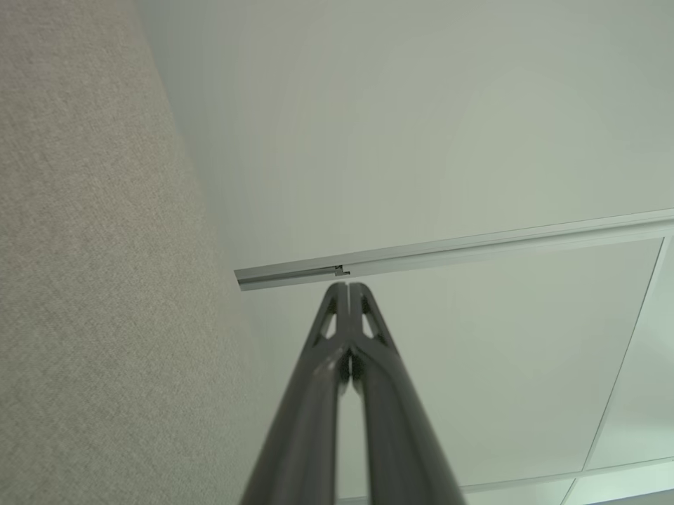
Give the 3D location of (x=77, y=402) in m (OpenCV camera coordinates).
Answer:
(-0.133, 0.077, 0.182)

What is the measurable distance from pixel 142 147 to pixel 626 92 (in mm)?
538

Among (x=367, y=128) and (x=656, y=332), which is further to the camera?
(x=656, y=332)

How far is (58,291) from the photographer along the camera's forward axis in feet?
0.586

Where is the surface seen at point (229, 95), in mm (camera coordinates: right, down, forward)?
(-145, -211, 464)

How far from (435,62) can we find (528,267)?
0.352m

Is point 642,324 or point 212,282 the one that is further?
point 642,324

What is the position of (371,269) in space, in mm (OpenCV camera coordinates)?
(54, 28, 566)

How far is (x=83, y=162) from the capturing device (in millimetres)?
206

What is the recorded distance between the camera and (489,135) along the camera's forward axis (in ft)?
1.438

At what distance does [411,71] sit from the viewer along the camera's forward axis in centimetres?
40.1

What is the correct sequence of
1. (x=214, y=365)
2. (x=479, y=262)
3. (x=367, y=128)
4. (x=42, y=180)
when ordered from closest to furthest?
(x=42, y=180) → (x=214, y=365) → (x=367, y=128) → (x=479, y=262)

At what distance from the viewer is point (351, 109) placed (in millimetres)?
430

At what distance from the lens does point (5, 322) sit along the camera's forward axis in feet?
0.495

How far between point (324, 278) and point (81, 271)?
1.339ft

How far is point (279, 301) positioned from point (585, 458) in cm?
91.5

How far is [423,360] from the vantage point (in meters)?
0.682

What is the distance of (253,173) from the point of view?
500 mm

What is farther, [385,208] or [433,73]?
[385,208]

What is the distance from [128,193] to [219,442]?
0.229 m

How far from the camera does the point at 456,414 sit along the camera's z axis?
0.777 m

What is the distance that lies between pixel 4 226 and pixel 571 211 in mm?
602

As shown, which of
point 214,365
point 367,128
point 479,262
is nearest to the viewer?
point 214,365
